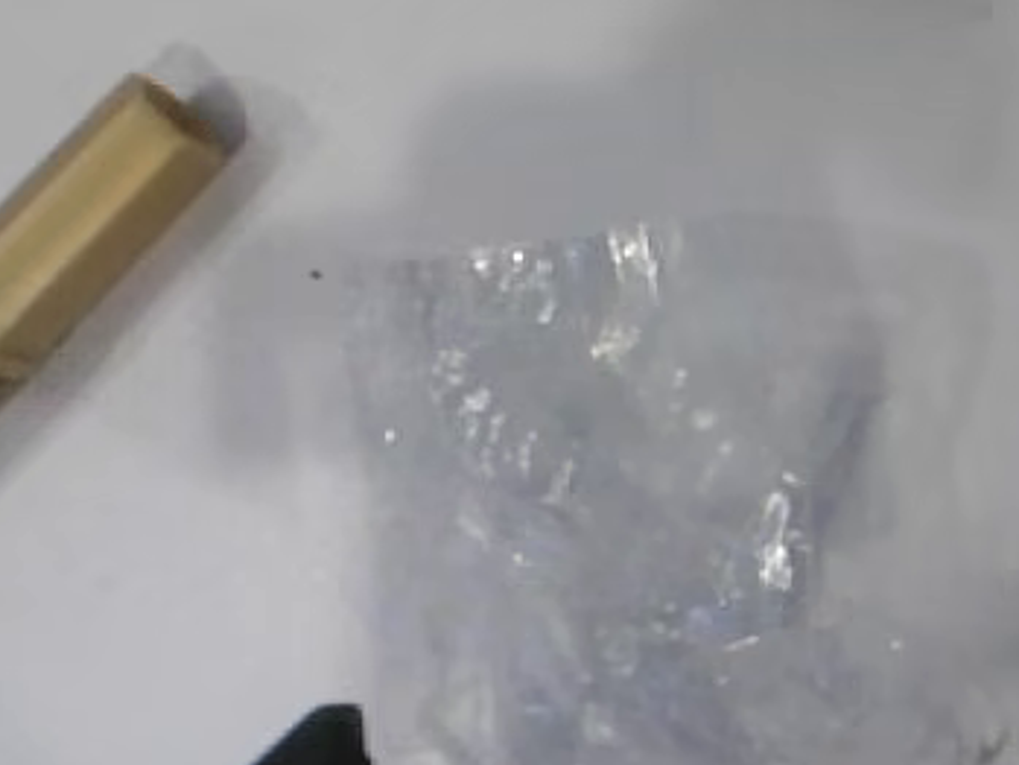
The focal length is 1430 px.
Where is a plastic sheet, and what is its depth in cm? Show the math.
Location: (658, 743)
Edges: (407, 696), (944, 677)
Size in the image = √((944 - 407)² + (696 - 677)²) = 537 px
Physical size ≈ 6.0 cm
Depth = focal length × physical size / size in the image = 1430 × 6.0 / 537 = 16.0 cm
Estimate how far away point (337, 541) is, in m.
0.160
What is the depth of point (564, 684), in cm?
15.9
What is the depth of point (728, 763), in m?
0.158
